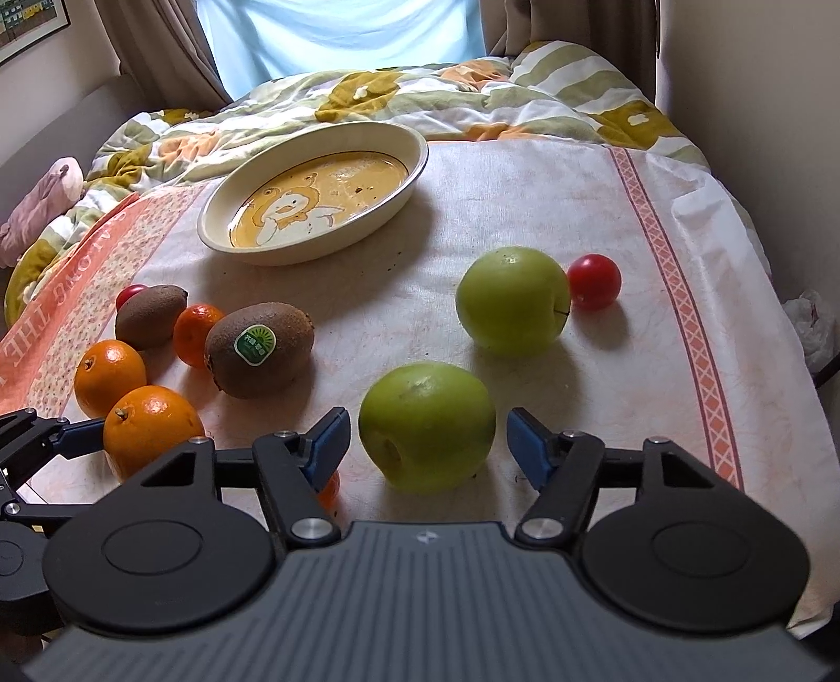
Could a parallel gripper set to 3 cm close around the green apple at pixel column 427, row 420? no
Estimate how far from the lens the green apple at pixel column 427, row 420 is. 13.0 cm
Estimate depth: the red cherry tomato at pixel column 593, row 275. 19.4 cm
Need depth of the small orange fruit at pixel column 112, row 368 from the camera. 18.7 cm
